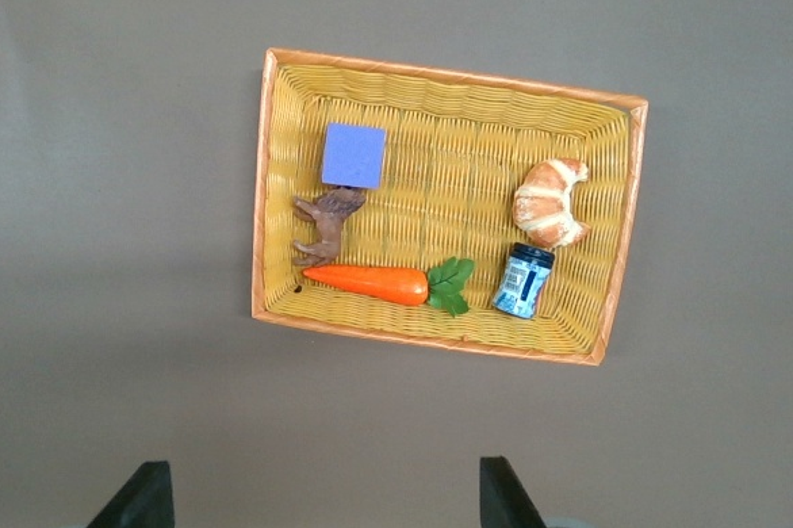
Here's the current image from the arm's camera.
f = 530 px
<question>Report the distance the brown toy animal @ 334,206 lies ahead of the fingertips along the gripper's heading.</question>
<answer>Still 42.7 cm.</answer>
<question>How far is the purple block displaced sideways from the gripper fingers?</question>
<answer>Maybe 0.4 cm right.</answer>
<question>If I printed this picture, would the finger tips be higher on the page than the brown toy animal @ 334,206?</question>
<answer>No.</answer>
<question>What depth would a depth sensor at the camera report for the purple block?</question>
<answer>It's 53.4 cm away.</answer>
